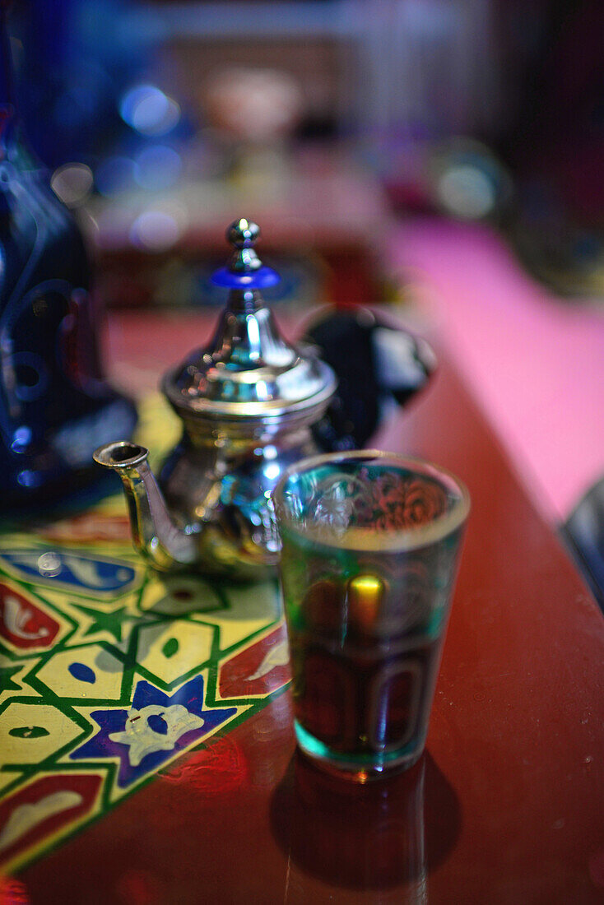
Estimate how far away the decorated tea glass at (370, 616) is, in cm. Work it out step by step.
Endpoints: (380, 451), (322, 766)
True size ≈ 13.2 cm
Size in the image = √((380 − 322)² + (766 − 451)²) = 320 px
Focal length ≈ 780 px
Depth = focal length × true size ÷ size in the image = 780 × 13.2 ÷ 320 = 32.2 cm
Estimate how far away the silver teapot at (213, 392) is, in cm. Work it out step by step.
Endpoints: (244, 219), (163, 570)
True size ≈ 20.5 cm
Size in the image = √((244 − 163)² + (570 − 219)²) = 360 px
Depth = focal length × true size ÷ size in the image = 780 × 20.5 ÷ 360 = 44.4 cm
